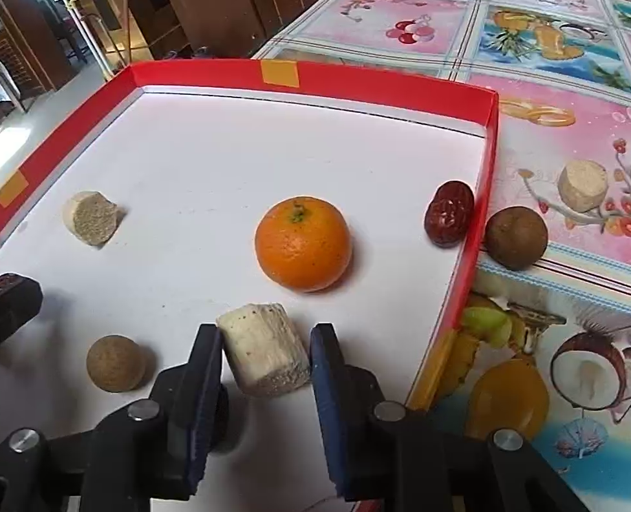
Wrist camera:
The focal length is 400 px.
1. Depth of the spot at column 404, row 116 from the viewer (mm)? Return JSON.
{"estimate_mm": 202}
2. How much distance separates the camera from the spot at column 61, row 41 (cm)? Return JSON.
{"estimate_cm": 275.8}
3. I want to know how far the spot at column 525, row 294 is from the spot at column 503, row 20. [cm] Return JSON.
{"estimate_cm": 26.9}
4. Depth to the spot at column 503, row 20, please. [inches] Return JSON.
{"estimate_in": 10.8}
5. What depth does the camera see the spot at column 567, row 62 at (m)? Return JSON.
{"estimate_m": 0.224}
